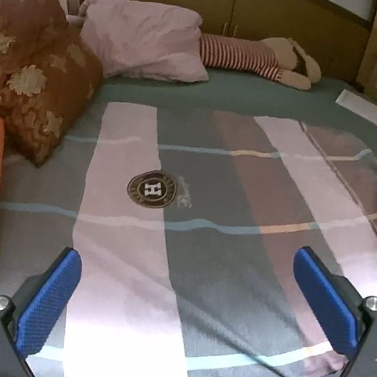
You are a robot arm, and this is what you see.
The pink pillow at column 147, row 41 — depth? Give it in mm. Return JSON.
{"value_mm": 799}
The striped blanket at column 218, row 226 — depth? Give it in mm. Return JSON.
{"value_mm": 389}
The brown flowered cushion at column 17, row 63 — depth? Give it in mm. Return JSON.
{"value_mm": 365}
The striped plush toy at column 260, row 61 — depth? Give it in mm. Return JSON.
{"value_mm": 1048}
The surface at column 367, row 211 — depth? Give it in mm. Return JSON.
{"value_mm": 469}
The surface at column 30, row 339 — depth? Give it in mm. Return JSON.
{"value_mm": 59}
